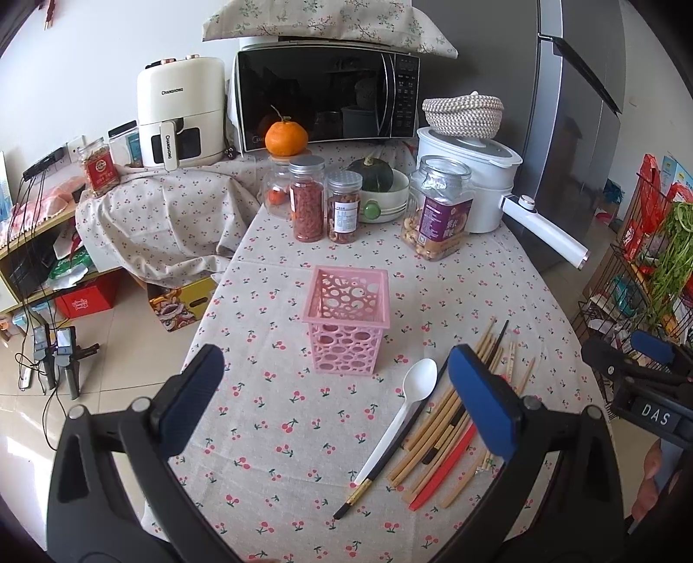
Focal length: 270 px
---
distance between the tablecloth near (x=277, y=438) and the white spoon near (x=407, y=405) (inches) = 5.6
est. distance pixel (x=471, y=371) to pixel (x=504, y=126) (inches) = 28.0
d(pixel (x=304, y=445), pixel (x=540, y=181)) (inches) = 27.7
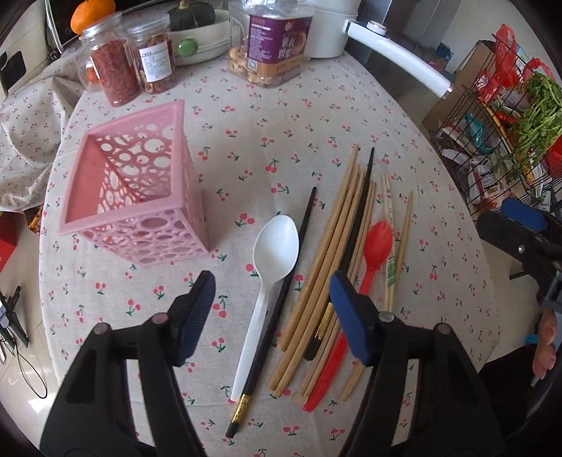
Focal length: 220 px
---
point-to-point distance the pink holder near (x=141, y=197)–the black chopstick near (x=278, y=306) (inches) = 6.2
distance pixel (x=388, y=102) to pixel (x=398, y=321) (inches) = 14.9
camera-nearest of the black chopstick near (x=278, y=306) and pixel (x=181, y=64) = black chopstick near (x=278, y=306)
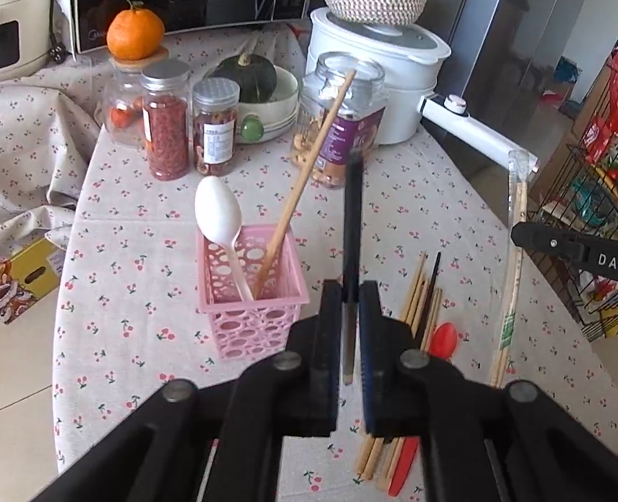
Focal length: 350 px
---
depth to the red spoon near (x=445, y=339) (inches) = 13.1
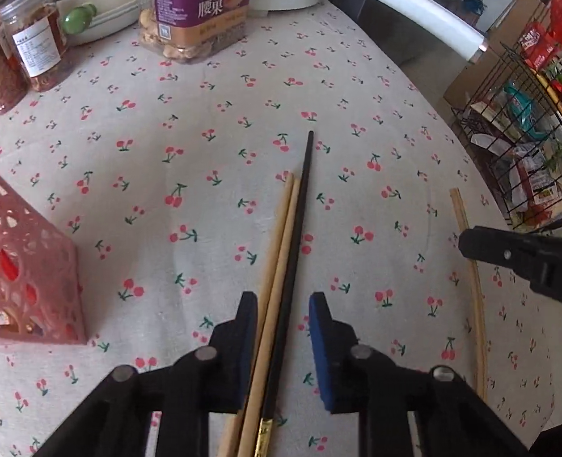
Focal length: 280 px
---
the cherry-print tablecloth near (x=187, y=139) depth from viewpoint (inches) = 7.3
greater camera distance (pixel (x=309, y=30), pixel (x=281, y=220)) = pixel (x=309, y=30)
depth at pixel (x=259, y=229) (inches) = 6.7
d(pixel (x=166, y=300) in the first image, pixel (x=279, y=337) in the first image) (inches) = 18.6
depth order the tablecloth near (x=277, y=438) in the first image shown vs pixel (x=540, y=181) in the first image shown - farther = pixel (x=540, y=181) in the first image shown
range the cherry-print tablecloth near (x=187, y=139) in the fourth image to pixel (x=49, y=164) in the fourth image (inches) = 4.7
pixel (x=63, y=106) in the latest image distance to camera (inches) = 7.0
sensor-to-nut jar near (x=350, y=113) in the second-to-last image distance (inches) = 15.4
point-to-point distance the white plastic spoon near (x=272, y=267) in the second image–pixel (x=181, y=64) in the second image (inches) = 13.6
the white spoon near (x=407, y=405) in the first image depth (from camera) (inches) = 10.1
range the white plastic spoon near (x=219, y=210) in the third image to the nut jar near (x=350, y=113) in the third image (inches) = 8.7
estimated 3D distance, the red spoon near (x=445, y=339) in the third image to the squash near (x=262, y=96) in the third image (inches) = 15.7
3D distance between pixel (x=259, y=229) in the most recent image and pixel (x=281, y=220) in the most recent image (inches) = 0.6
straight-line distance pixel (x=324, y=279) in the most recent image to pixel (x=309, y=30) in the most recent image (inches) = 11.6
